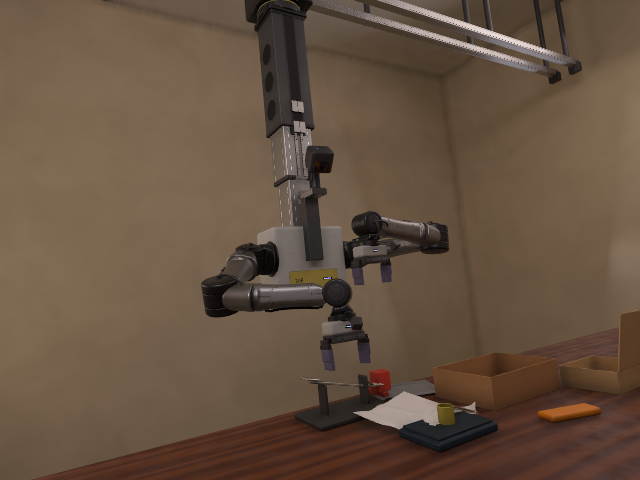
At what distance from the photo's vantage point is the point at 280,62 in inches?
66.15

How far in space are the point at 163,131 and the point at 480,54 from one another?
201.6cm

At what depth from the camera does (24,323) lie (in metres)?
2.187

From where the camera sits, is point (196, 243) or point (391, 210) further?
point (391, 210)

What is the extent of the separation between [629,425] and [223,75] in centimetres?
292.5

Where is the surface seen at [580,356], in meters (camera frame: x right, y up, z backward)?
(0.755, -0.338, -1.226)

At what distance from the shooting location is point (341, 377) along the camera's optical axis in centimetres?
306.4

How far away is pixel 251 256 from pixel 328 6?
1323 mm

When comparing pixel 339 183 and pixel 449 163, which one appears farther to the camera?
pixel 449 163

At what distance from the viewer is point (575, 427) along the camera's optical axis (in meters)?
0.704

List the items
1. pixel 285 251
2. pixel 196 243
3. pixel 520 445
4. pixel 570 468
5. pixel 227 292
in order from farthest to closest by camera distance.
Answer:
1. pixel 196 243
2. pixel 285 251
3. pixel 227 292
4. pixel 520 445
5. pixel 570 468

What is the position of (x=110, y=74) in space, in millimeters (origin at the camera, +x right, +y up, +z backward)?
(-1275, 1007, -2573)

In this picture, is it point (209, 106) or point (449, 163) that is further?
point (449, 163)

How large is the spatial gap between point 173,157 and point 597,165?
2.837 metres

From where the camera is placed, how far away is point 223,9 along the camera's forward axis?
2.800 meters

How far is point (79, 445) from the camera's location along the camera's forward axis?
2.229m

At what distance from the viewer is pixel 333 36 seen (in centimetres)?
322.4

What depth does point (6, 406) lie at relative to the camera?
6.901ft

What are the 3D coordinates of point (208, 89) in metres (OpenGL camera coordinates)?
(-0.758, 1.023, -2.873)

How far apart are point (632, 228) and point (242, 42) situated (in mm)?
2924

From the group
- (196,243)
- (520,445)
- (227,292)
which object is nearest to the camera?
(520,445)

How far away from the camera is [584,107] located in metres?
2.954

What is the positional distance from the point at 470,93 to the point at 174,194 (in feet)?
8.960
